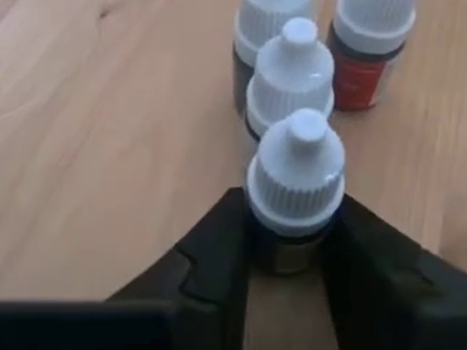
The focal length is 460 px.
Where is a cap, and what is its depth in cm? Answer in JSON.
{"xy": [294, 170], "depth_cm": 6.7}
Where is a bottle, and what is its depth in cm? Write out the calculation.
Pixel: (373, 21)
Edge pixels: (336, 9), (409, 29)
Size in the image = √((409 - 336)² + (29 - 9)²) = 76 px
True size ≈ 1.6 cm
Depth = focal length · true size / size in the image = 460 · 1.6 / 76 = 9.7 cm
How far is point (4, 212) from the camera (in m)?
0.107
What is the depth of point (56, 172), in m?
0.113
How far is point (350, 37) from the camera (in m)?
0.100
